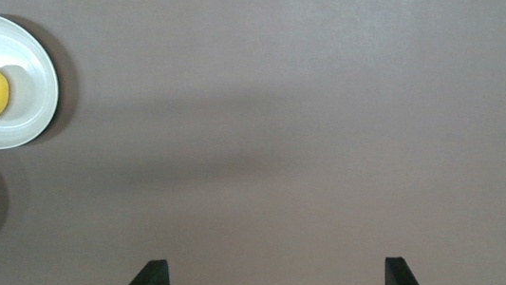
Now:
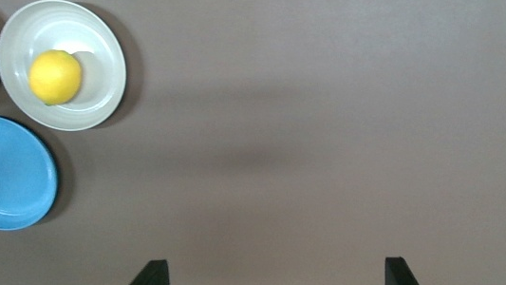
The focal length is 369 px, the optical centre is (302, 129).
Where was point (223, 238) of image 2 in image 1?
[172, 250]
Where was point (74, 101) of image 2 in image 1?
[3, 117]
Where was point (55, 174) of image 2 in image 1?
out of view
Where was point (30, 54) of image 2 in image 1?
out of view
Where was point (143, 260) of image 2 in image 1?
[89, 278]
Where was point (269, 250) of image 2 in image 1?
[219, 258]
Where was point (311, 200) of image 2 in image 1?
[259, 206]
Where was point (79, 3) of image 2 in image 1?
[3, 15]
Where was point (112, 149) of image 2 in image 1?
[49, 165]
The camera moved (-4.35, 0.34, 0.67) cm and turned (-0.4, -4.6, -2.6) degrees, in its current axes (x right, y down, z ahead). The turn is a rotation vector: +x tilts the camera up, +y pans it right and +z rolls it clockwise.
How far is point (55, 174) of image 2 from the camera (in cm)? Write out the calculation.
Match in image 1: out of view, so can't triangulate
Depth ~ 58.9 cm
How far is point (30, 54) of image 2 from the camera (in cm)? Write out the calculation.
Match in image 1: out of view, so can't triangulate
Depth ~ 56.5 cm
